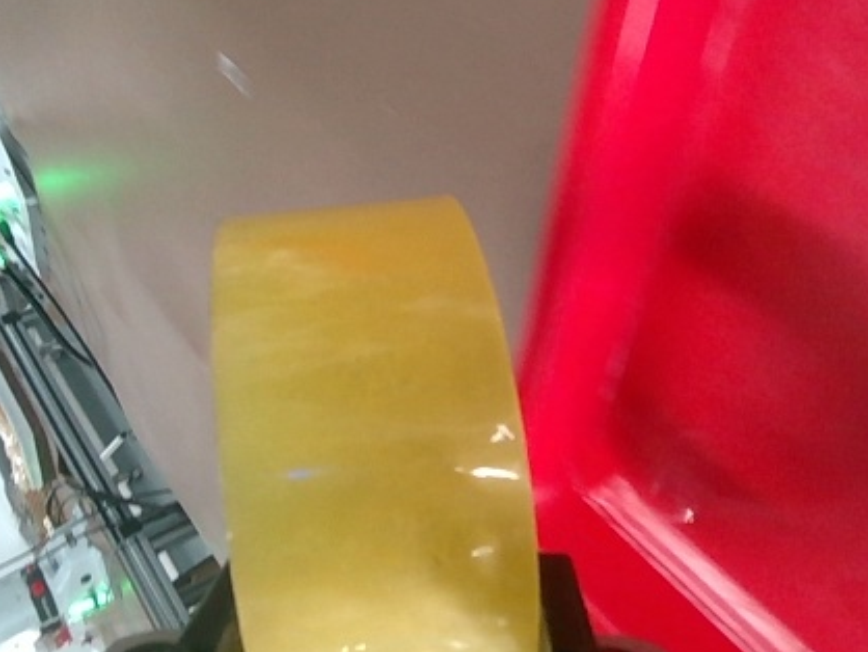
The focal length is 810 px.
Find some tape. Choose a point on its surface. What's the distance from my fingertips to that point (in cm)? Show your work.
Where the fingertips would meet: pixel (406, 594), depth ≈ 16.4 cm
Tape: pixel (378, 497), depth ≈ 11.9 cm
Ahead = object depth − fingertip depth = 11.9 − 16.4 = -4.5 cm
Right of the fingertips ≈ -0.1 cm
Down from the fingertips ≈ -3.1 cm
Total distance = √(ahead² + right² + down²) = √((-4.5)² + (-0.1)² + (-3.1)²) = 5.5 cm
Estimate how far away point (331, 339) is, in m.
0.13
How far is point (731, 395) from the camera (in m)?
0.26
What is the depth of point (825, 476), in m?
0.24
